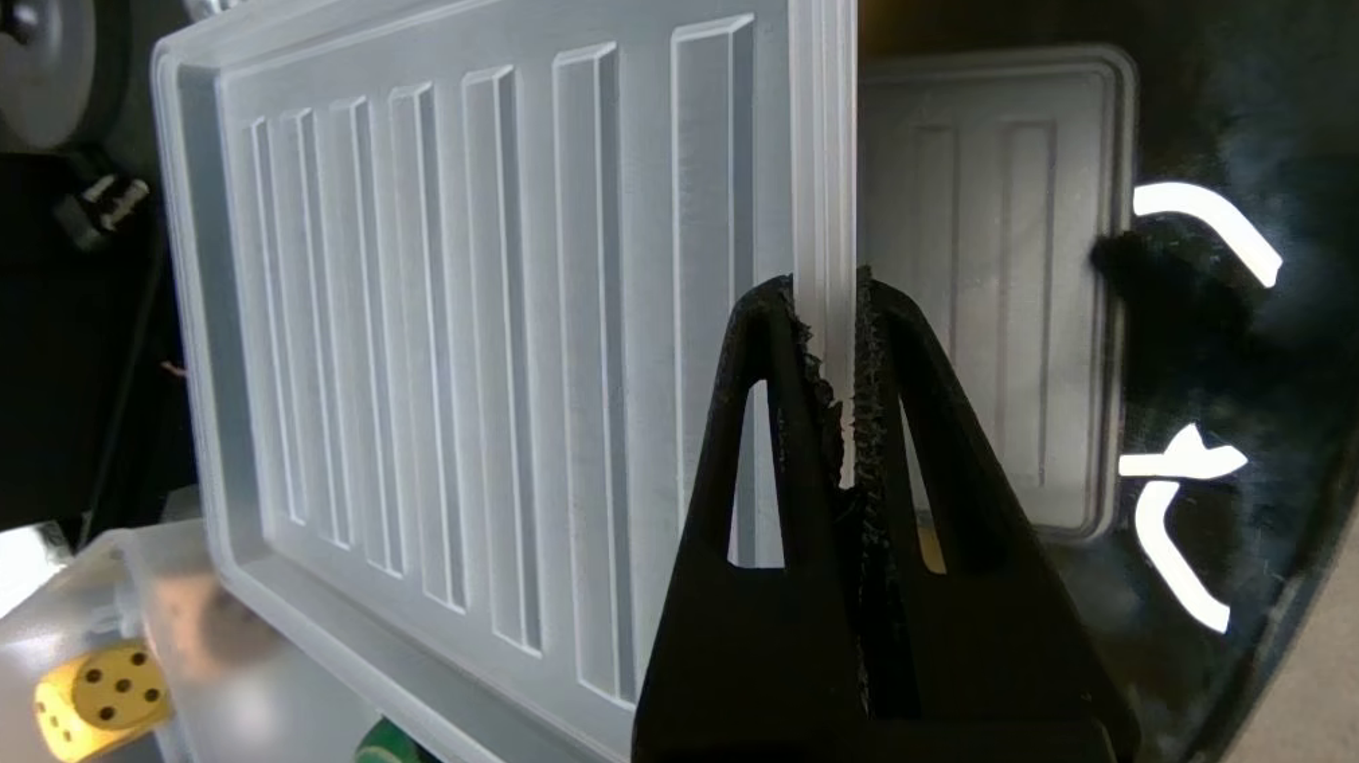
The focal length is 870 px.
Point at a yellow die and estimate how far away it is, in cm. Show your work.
Pixel: (100, 700)
Edge pixels: (82, 655), (118, 746)
Size in the image = √((118 − 82)² + (746 − 655)²) = 98 px
Actual size ≈ 5.5 cm
Depth = focal length × actual size / size in the image = 870 × 5.5 / 98 = 48.8 cm
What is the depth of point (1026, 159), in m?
0.213
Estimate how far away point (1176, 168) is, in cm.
19.5
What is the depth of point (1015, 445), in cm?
22.5
